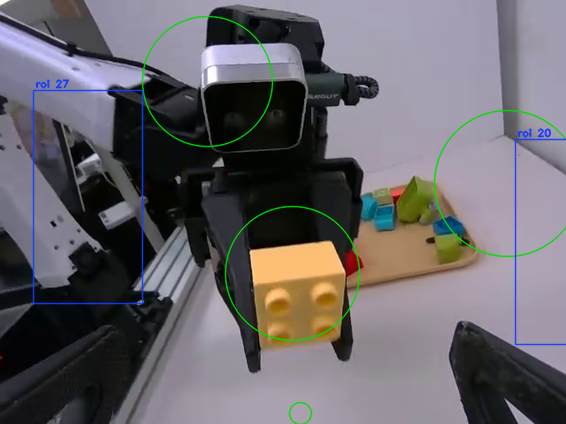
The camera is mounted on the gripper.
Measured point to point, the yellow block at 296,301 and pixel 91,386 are 6.3 centimeters apart.
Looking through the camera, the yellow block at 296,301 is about 11.9 centimeters away.
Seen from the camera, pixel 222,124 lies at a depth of 14.9 centimeters.
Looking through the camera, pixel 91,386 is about 8.1 centimeters away.
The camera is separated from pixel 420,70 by 72.8 centimeters.
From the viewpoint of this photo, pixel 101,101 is 24.6 centimeters away.
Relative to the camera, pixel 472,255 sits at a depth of 47.6 centimeters.
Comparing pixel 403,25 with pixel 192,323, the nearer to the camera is pixel 192,323.
